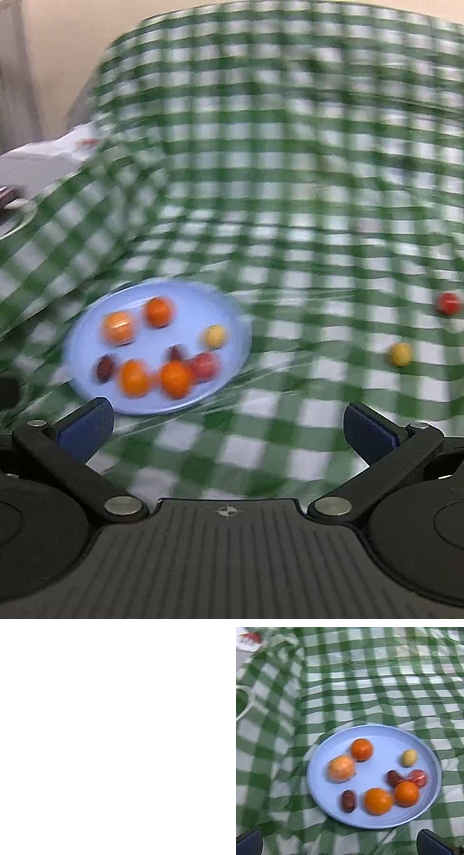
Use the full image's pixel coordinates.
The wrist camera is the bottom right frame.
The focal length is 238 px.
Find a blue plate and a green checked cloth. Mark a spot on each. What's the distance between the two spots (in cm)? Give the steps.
Blue plate: pixel (430, 755), depth ≈ 36.4 cm
Green checked cloth: pixel (412, 655), depth ≈ 57.5 cm
Difference in the image plane ≈ 29.7 cm
Depth difference = 57.5 - 36.4 = 21.1 cm
Total distance = sqrt(difference in the image plane^2 + depth difference^2) = sqrt(29.7^2 + 21.1^2) = 36.4 cm
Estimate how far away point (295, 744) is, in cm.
43.0
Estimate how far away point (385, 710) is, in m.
0.47
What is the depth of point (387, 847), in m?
0.29
